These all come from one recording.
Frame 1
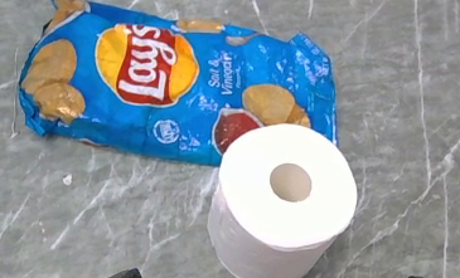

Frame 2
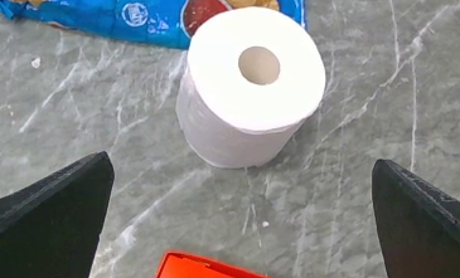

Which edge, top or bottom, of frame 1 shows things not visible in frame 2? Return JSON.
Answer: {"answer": "top"}
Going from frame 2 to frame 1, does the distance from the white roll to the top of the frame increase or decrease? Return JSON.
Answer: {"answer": "increase"}
